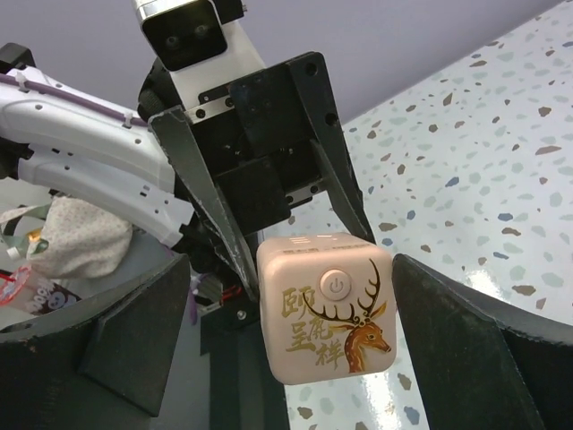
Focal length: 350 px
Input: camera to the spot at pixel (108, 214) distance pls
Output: 77.6 cm from the camera.
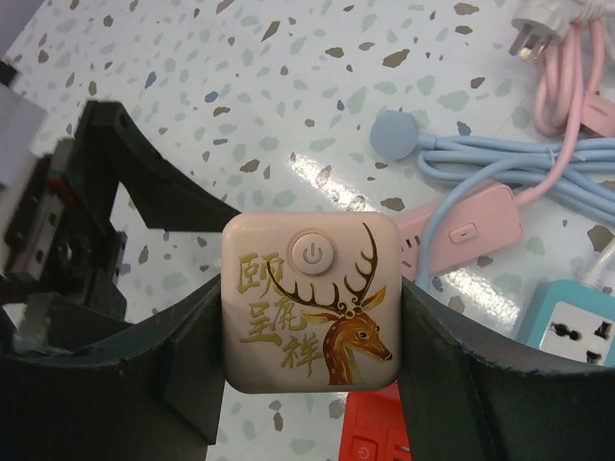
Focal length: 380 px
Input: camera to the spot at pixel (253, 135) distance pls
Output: 36.3 cm from the camera.
